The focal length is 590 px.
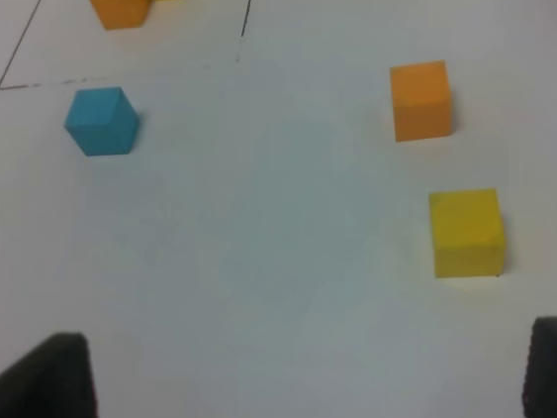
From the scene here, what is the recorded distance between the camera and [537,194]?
1.325 feet

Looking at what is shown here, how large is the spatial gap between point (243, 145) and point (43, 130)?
200 millimetres

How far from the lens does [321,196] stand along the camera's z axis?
442 mm

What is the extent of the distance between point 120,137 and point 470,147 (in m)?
0.279

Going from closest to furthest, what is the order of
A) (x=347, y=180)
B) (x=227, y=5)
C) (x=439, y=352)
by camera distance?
(x=439, y=352), (x=347, y=180), (x=227, y=5)

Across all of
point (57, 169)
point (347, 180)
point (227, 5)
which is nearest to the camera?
point (347, 180)

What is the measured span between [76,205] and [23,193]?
0.186 feet

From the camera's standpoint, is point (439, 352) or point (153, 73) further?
point (153, 73)

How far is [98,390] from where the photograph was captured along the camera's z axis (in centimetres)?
38.7

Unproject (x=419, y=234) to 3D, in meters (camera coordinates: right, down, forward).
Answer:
(0.096, 0.017, 0.405)

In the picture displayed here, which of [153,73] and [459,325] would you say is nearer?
[459,325]

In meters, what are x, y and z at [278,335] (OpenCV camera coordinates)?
(0.000, 0.081, 0.383)

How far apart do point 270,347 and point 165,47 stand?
343 millimetres

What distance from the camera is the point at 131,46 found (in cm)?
60.4

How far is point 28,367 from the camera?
0.102m

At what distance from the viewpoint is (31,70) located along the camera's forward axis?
614 millimetres

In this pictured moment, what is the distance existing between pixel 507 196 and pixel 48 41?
0.492 metres

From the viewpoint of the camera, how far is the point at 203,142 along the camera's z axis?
0.501 m

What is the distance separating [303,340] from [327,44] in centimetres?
28.7

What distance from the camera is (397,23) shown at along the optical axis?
1.770 feet

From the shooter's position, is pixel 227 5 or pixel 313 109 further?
pixel 227 5

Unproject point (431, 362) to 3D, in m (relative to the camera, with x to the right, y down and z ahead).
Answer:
(0.090, 0.090, 0.352)

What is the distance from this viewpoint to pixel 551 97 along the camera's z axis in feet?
1.480
